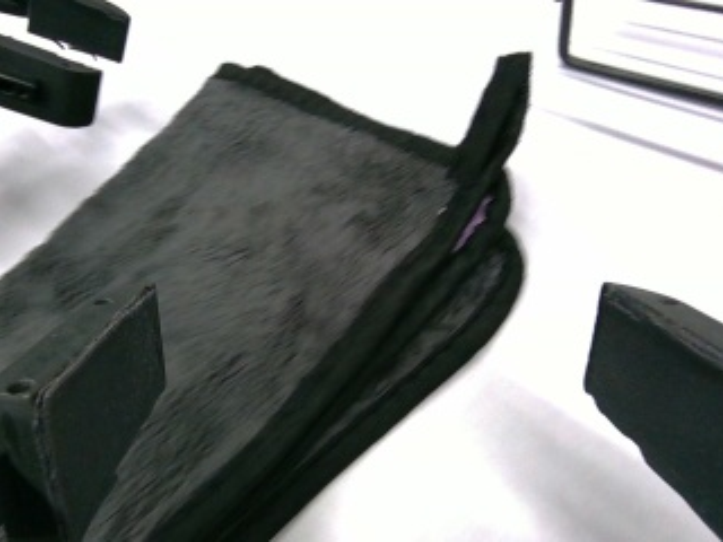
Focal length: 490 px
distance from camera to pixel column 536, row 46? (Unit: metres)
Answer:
0.211 meters
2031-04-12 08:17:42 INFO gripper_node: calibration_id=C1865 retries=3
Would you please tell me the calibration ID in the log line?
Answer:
The calibration ID is C1865.
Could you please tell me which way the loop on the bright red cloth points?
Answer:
The cloth is dark grey, not red; its loop points upward.
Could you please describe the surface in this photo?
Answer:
It is a plain, bright white surface.
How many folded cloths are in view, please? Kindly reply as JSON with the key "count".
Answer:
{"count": 1}
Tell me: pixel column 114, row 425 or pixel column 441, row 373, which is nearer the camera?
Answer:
Pixel column 114, row 425
